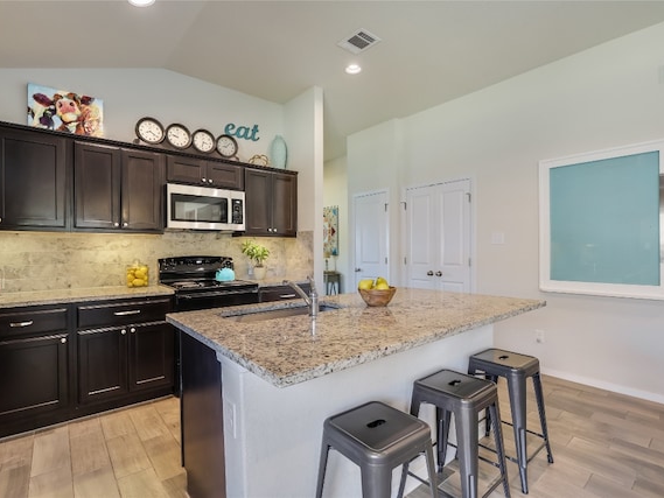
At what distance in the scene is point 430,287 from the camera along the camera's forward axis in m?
4.59

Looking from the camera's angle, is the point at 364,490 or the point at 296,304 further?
the point at 296,304

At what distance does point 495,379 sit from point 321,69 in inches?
127

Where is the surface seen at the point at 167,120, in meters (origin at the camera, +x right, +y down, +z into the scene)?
(-1.74, -1.36, 3.71)

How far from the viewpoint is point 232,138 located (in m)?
4.14

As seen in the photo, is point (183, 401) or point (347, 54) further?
point (347, 54)

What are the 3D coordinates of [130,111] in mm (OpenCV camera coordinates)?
(-2008, -1371, 3481)

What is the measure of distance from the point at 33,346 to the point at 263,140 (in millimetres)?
3113

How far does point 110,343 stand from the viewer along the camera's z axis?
2763 mm

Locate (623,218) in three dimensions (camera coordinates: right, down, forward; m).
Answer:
(2.55, -0.27, 3.05)

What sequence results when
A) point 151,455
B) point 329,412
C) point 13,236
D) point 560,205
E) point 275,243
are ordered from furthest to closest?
point 275,243 > point 560,205 > point 13,236 > point 151,455 > point 329,412

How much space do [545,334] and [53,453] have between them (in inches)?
164

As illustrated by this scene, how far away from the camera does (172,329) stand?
3.03 metres

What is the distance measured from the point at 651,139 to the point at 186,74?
4.44 metres

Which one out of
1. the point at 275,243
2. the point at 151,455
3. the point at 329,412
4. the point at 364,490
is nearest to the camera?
the point at 364,490

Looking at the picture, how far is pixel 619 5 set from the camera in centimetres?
262

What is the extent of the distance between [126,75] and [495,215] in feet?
13.5

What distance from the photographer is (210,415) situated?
1.54 metres

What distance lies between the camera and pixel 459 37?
9.95 feet

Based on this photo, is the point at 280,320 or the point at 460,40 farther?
the point at 460,40

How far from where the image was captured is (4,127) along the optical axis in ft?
8.55

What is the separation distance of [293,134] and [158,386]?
10.3 ft

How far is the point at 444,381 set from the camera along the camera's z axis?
1726 mm
